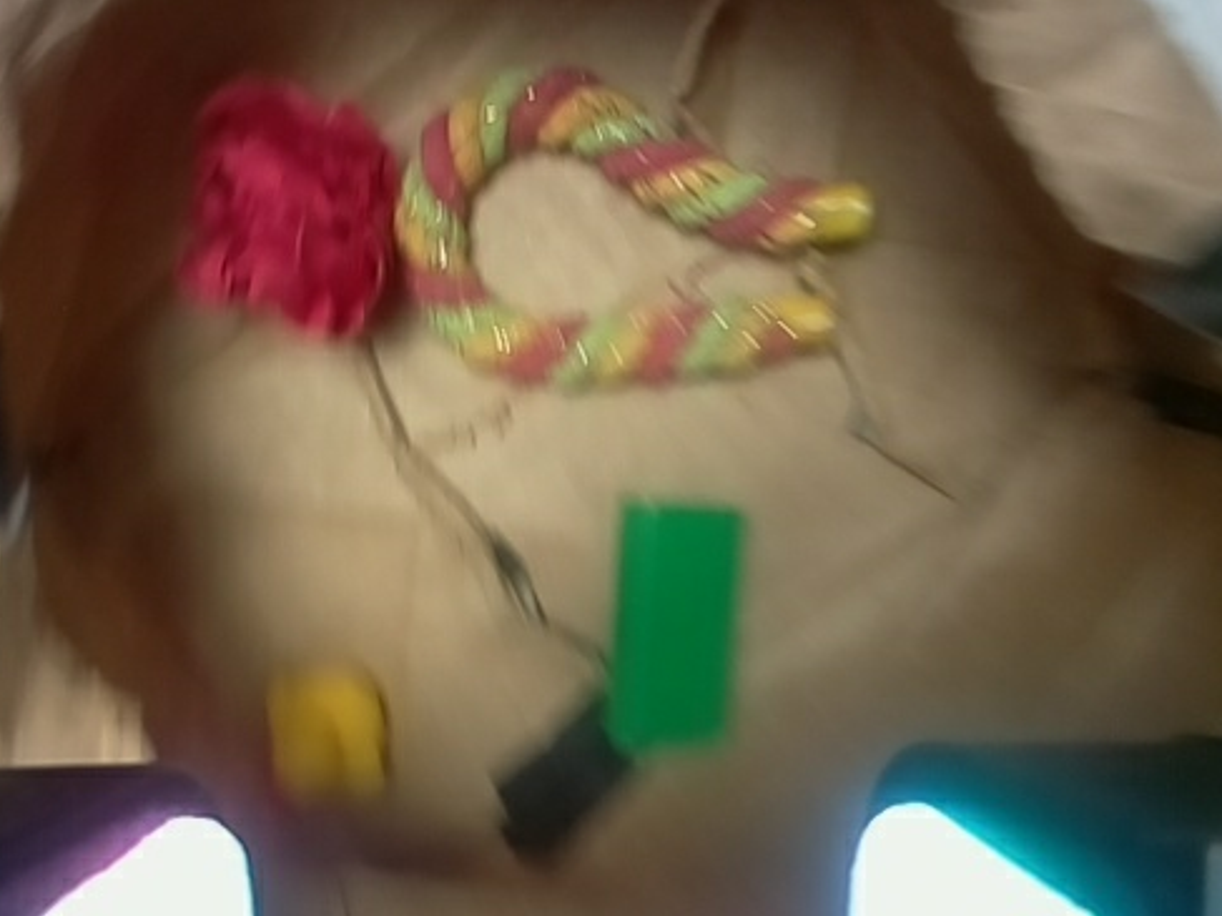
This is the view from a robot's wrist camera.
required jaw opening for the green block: 31mm.
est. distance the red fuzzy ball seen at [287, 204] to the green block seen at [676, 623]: 133mm.
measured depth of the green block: 210mm.
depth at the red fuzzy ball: 172mm.
